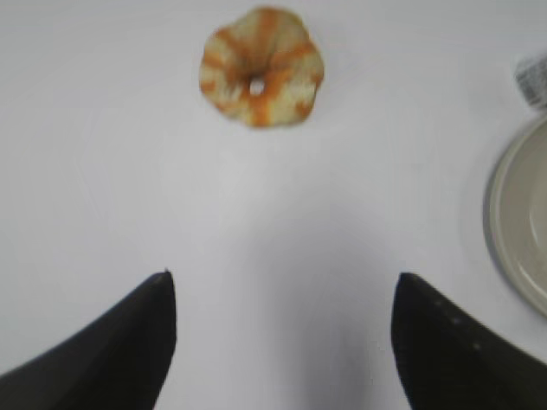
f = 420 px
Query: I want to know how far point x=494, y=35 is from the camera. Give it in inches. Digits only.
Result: 14.2
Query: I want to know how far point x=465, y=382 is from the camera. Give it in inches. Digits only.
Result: 3.1
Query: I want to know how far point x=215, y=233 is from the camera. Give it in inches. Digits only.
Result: 14.3
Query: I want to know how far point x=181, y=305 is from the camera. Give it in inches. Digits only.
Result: 14.2
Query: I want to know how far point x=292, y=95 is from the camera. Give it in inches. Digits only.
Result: 13.0
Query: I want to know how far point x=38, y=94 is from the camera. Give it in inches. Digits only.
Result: 14.8
